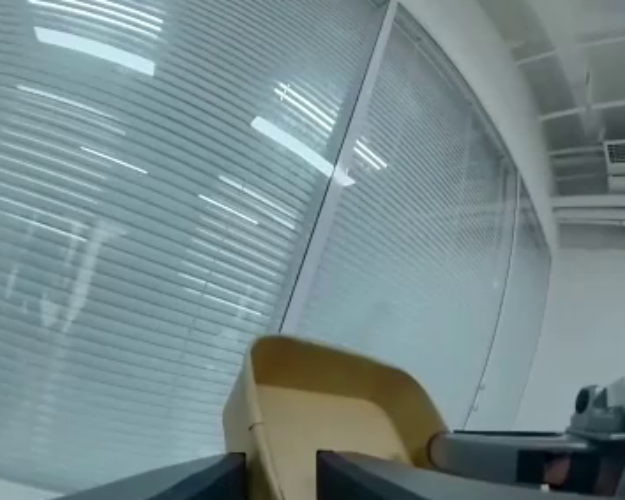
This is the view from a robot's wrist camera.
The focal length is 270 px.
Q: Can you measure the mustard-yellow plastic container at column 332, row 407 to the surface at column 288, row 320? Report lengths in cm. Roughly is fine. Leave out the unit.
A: 36
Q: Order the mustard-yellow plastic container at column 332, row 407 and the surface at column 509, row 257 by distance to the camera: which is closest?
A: mustard-yellow plastic container at column 332, row 407
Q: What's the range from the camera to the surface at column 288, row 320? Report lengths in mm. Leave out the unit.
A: 492
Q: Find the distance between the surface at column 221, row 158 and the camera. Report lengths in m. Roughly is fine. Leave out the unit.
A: 0.46
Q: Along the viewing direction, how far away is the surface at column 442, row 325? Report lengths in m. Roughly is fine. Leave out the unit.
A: 0.83
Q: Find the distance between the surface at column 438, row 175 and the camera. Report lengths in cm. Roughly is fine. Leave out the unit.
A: 85
